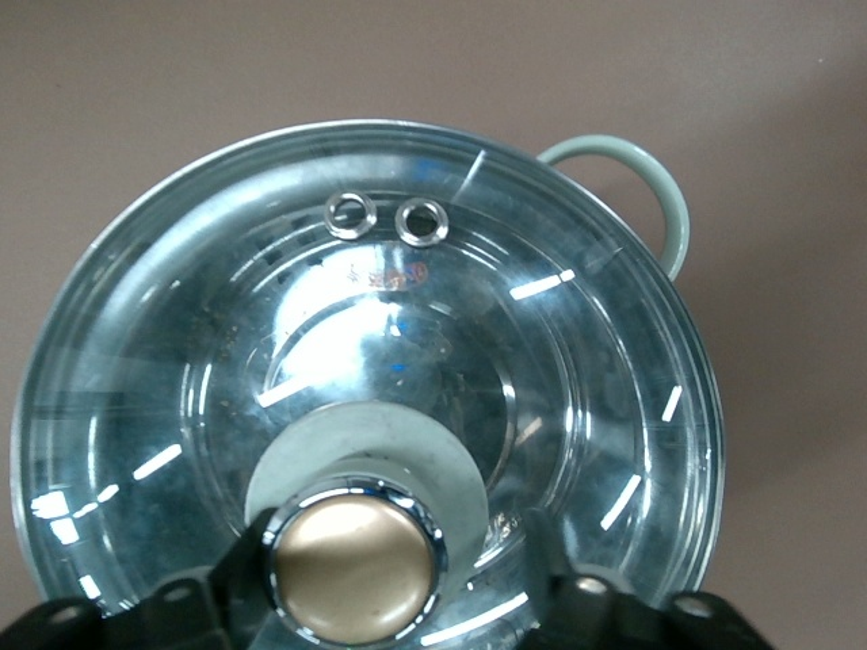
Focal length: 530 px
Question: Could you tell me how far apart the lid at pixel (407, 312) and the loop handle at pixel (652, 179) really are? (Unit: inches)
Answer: 4.8

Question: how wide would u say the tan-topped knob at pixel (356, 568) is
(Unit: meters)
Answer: 0.037

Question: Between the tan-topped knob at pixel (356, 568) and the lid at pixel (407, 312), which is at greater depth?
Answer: lid

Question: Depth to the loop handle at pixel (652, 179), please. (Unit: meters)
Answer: 0.225

